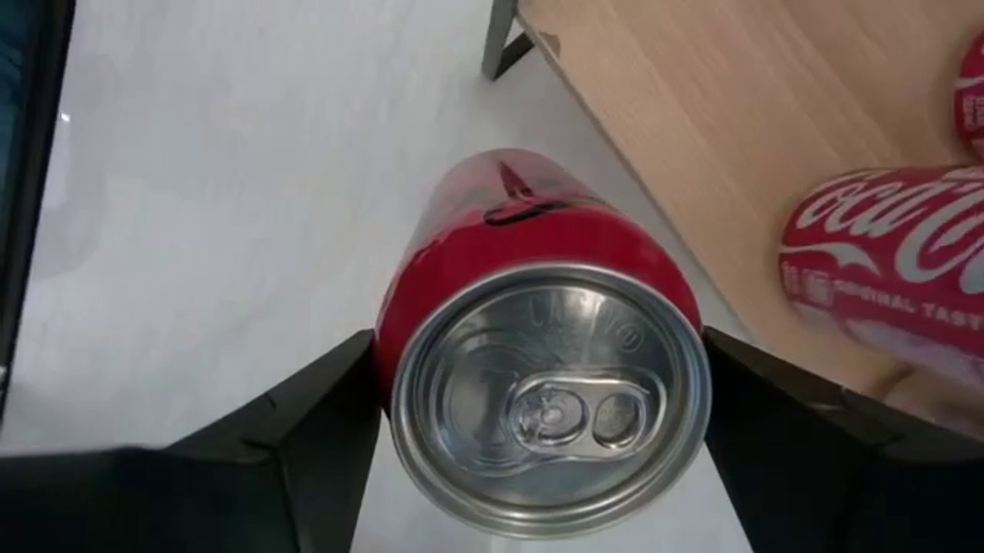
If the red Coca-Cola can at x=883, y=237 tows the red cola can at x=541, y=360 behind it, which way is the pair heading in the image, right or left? Right
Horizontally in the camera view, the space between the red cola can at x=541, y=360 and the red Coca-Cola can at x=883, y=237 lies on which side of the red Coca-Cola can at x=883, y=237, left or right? Left
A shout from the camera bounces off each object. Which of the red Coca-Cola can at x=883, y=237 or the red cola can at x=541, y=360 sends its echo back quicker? The red cola can
